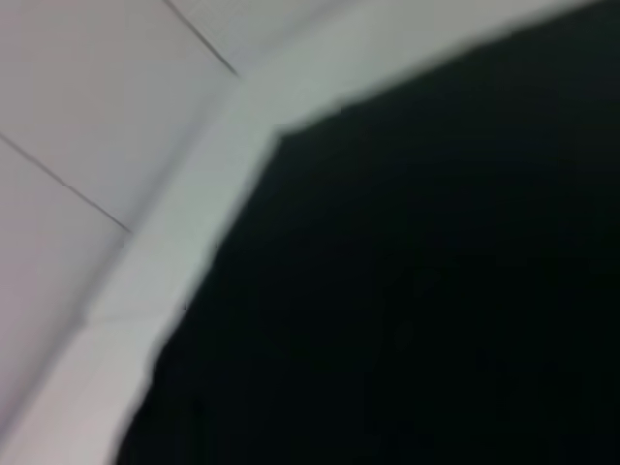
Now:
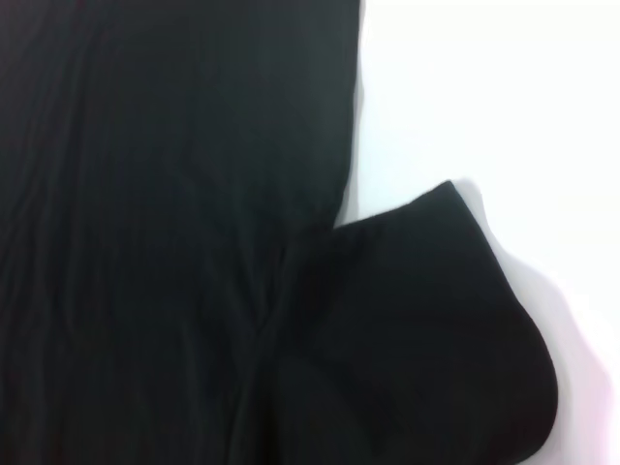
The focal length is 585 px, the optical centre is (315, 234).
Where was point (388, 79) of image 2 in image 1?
out of view
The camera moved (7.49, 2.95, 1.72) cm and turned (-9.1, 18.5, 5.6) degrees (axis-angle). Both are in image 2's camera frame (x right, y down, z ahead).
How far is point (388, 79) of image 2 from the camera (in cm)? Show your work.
Match in image 1: out of view, so can't triangulate
Depth by eye ≈ 30.2 cm
